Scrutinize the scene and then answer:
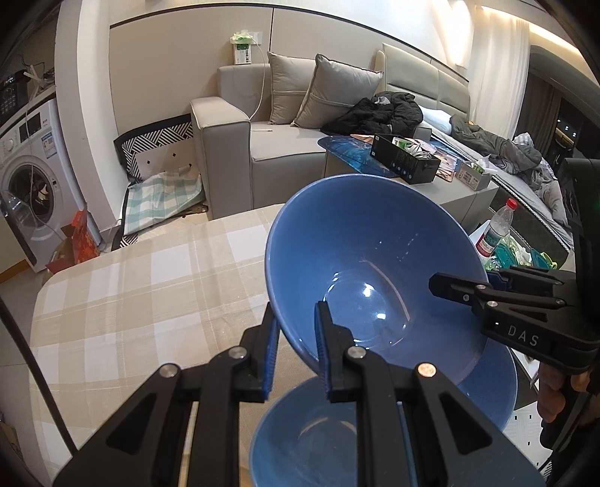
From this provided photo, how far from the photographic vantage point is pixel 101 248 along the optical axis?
2.911 feet

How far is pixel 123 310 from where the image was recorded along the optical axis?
0.917ft

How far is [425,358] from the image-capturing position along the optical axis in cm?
13.8

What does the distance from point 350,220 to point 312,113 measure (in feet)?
3.77

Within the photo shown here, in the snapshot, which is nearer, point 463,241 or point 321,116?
point 463,241

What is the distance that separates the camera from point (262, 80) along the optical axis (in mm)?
1109

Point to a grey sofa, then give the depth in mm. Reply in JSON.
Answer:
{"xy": [240, 150], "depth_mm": 788}

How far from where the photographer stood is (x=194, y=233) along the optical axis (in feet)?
1.34

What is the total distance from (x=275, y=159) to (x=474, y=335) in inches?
35.79

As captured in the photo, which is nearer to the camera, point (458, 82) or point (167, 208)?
point (167, 208)

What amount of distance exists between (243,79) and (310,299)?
1.42 meters

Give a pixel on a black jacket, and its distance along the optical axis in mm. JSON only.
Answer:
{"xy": [379, 112], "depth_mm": 1066}

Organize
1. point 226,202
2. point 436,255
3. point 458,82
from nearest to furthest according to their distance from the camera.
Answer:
point 436,255 < point 226,202 < point 458,82

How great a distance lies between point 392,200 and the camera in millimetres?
187

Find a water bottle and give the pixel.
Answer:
[495, 232]

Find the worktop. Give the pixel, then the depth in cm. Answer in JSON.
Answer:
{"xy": [131, 300], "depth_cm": 29.5}

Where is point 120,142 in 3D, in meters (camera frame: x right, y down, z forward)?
(-1.099, -0.660, 0.990)

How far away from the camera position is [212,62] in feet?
3.23

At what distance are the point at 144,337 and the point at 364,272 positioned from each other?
11.98 inches

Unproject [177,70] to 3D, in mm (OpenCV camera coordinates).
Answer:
(-723, -1068, 922)

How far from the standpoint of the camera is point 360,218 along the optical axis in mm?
195
